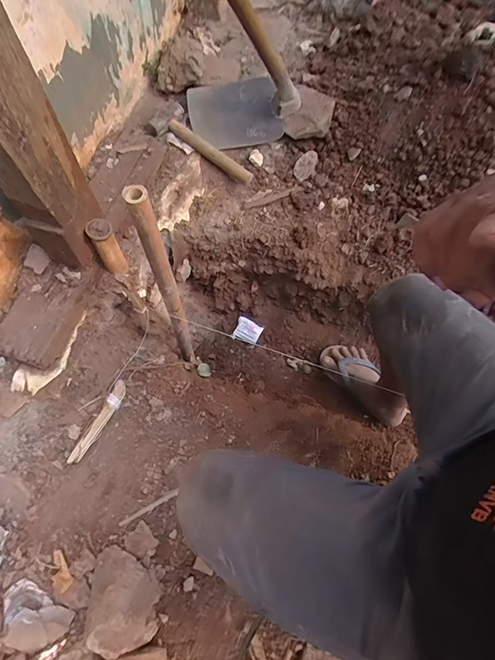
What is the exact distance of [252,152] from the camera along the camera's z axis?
41.81 inches

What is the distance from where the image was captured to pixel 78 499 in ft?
2.371

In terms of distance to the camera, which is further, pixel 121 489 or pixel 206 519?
pixel 121 489

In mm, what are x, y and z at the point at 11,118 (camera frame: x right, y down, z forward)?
(-304, -272, 512)

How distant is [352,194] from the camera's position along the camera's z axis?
1.041 m

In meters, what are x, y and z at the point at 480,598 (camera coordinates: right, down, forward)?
(0.224, 0.258, 0.382)

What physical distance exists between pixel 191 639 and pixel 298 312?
78.1 cm

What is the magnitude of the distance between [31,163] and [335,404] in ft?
2.915

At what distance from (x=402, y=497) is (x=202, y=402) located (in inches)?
17.95

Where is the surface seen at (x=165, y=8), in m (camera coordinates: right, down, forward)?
(-0.227, -0.896, 1.110)

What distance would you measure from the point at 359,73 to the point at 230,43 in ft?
1.377

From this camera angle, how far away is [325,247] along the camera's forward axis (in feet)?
3.301

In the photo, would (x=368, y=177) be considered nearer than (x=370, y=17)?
Yes

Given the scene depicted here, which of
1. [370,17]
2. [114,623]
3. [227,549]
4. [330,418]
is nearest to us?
[227,549]

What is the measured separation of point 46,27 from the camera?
68.8 cm

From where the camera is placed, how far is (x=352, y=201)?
103.6 cm

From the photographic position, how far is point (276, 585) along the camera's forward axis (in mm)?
450

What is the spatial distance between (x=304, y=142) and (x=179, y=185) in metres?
0.372

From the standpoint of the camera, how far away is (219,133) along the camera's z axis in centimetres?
106.2

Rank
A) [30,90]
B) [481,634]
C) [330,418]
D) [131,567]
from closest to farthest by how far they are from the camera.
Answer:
[481,634], [30,90], [131,567], [330,418]

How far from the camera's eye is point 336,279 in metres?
1.022

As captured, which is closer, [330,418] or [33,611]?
[33,611]

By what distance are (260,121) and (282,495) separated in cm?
94.9
